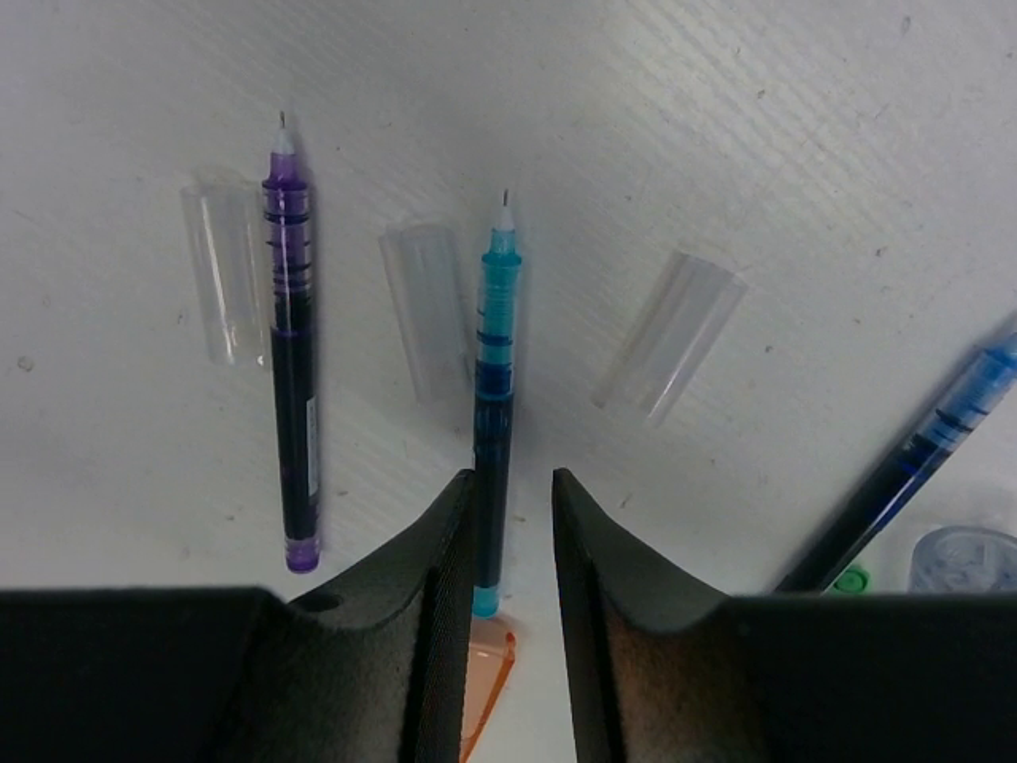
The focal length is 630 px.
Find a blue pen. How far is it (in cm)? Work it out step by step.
Pixel: (973, 396)
Endpoints: (890, 457), (922, 485)
Size in pixels = sqrt((922 - 890)^2 + (485 - 457)^2) = 43 px
Real size ≈ 1.0 cm
Depth = focal length * real size / size in pixels = 630 * 1.0 / 43 = 14.7 cm
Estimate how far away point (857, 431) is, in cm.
15.9
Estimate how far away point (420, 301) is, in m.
0.146
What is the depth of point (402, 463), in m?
0.169
